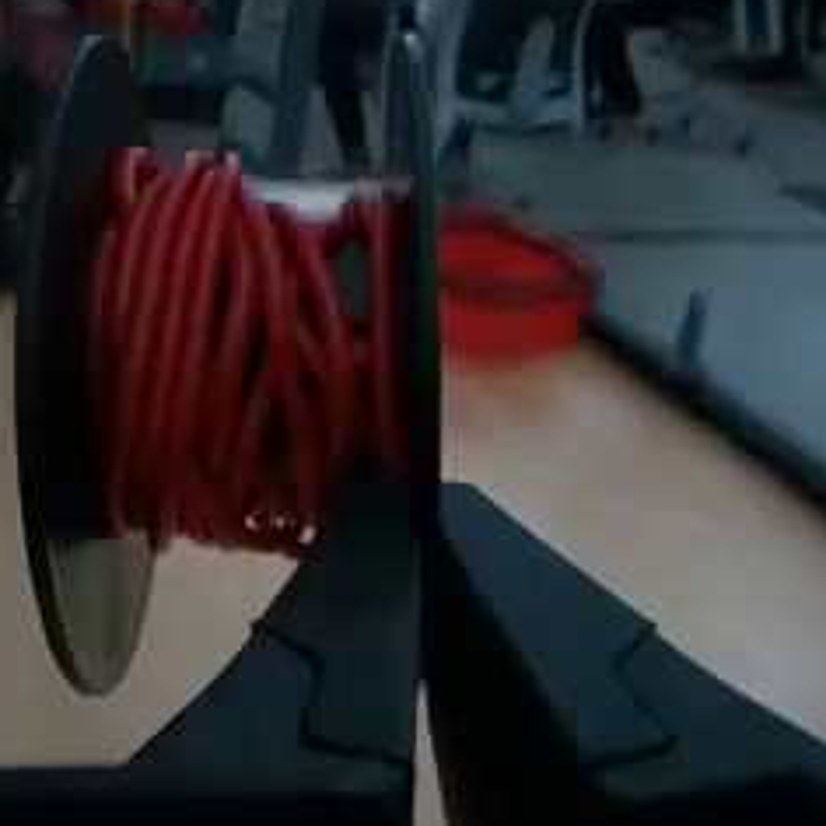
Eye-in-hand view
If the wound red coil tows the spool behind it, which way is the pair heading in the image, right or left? right
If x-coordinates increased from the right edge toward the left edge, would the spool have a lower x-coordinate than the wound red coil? no
